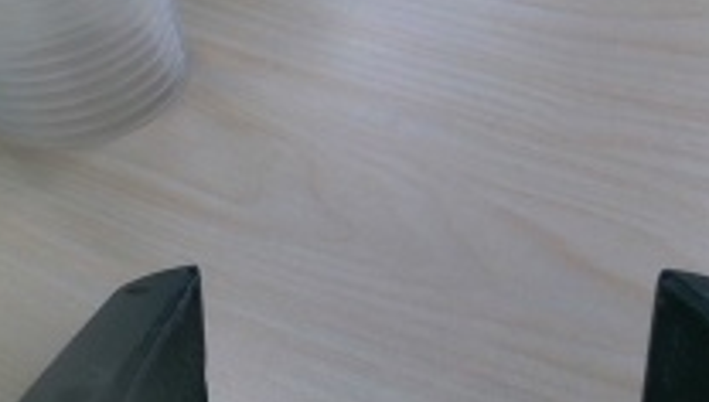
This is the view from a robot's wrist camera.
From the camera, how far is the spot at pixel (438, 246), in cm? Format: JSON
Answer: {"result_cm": 19.0}
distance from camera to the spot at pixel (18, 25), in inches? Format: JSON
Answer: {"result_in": 7.9}
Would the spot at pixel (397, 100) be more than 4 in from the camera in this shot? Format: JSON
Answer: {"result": true}
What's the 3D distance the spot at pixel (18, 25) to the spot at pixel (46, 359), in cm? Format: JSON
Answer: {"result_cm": 8.9}
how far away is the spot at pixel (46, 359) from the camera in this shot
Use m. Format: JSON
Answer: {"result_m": 0.176}
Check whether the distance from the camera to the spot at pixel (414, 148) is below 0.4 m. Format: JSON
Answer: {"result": true}
